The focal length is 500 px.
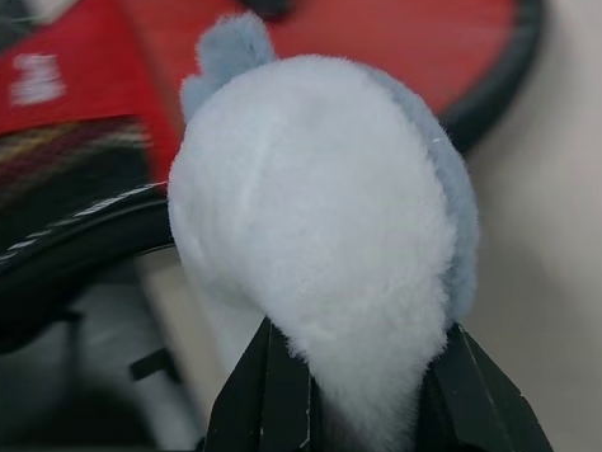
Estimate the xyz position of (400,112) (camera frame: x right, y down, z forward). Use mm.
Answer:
(14, -16, 72)

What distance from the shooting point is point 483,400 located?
0.061 meters

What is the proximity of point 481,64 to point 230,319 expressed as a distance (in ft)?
0.448

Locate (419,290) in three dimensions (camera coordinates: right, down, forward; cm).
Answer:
(1.5, 0.8, 6.4)

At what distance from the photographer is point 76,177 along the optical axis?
0.174 metres

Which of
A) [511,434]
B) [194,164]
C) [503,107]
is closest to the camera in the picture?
[511,434]

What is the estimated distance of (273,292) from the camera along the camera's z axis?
0.067 m

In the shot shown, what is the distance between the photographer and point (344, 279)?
6.3cm

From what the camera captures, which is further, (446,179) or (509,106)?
(509,106)

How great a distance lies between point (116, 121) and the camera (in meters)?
0.181

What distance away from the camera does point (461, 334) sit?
72 millimetres

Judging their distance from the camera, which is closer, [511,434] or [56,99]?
[511,434]

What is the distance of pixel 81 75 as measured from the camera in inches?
7.52

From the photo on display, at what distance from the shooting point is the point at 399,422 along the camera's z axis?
0.066m

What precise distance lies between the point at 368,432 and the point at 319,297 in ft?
0.064

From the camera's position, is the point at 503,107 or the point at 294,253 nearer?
the point at 294,253

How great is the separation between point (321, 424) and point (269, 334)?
0.015 meters

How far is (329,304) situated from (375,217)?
1.2cm

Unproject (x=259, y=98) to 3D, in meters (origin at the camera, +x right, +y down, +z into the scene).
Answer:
(-0.006, -0.019, 0.077)

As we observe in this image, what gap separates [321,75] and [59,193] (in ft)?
0.423

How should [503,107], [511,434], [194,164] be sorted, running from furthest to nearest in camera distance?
1. [503,107]
2. [194,164]
3. [511,434]

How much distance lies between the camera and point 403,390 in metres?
0.065
